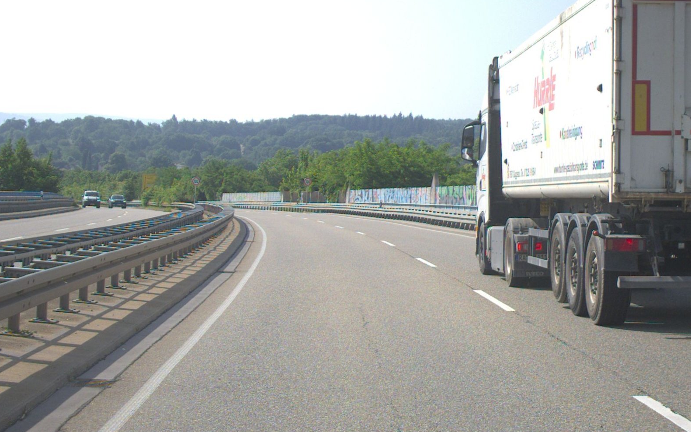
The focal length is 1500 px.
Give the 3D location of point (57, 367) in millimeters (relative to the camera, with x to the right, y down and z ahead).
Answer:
(-2294, 1197, 11953)

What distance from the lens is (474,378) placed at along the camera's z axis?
12.2 metres

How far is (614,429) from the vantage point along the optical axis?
959 centimetres

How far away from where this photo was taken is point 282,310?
18770 mm

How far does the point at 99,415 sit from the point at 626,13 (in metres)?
7.83

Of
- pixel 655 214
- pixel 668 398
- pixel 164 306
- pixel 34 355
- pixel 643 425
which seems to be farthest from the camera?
pixel 164 306

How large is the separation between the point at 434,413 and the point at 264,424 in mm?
1203

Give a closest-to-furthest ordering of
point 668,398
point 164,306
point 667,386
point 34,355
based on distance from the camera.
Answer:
1. point 668,398
2. point 667,386
3. point 34,355
4. point 164,306

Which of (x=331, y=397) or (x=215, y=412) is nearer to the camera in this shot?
(x=215, y=412)

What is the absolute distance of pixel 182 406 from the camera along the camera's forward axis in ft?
34.5

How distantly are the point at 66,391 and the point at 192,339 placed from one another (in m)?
4.09

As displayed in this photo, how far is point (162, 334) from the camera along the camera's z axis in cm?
1566

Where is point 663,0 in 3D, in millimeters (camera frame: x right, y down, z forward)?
(3055, -2059, 14338)

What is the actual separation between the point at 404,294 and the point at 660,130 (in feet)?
26.2

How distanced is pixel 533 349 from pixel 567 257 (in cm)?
809

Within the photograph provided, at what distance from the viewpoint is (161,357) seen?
1349 cm

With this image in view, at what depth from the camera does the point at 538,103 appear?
2262cm

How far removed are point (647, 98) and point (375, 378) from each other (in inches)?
172

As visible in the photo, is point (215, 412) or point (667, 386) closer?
point (215, 412)

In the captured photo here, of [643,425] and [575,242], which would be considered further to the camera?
[575,242]

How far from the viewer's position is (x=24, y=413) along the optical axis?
31.7 feet

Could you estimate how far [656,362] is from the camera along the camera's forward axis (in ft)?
43.6

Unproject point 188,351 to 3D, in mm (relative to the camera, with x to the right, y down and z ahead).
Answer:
(-1457, 1251, 13958)
